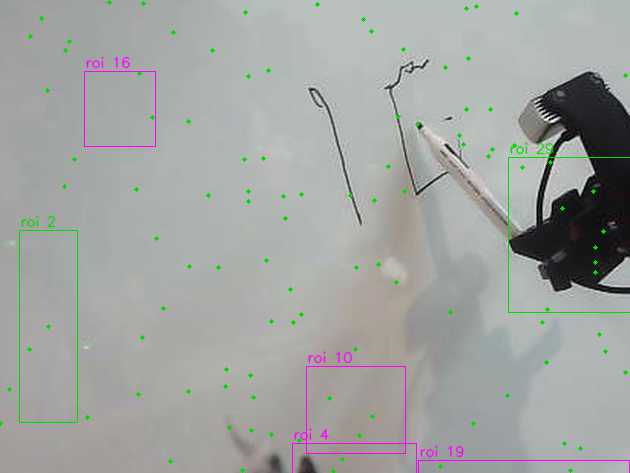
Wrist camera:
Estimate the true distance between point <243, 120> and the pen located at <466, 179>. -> Around 18.0 cm
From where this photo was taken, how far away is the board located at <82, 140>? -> Around 49.2 cm
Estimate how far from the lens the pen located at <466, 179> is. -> Around 54.1 cm
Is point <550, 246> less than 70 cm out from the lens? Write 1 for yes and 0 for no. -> 1
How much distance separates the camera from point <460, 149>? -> Around 58.1 cm
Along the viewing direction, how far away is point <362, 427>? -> Around 59.4 cm
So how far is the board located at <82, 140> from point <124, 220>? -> Around 6.3 cm
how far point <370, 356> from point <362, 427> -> Around 6.1 cm
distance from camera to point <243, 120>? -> Around 52.3 cm
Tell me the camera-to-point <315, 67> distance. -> Around 53.2 cm
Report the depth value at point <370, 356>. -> Around 58.6 cm
